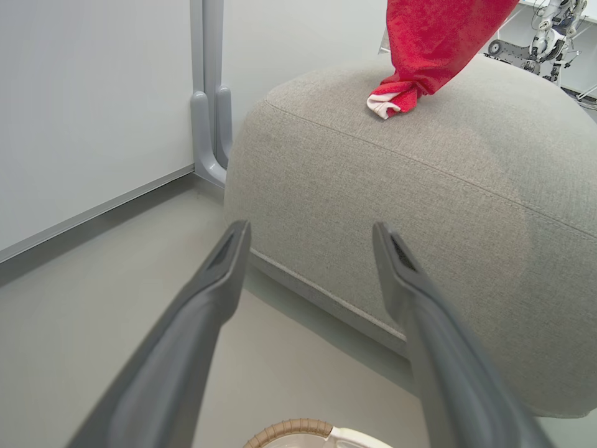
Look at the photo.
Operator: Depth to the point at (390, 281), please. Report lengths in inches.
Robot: 3.5 in
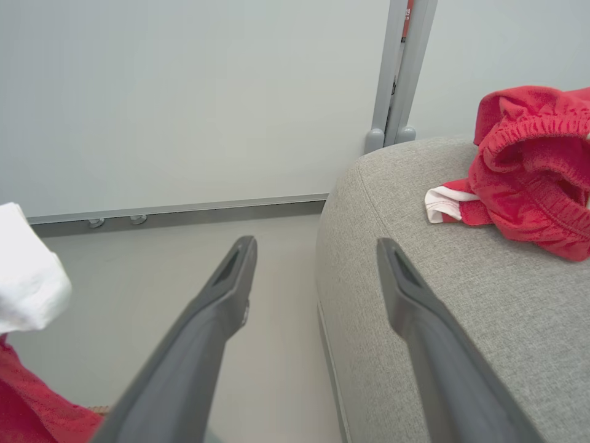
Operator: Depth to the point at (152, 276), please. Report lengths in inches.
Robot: 25.5 in
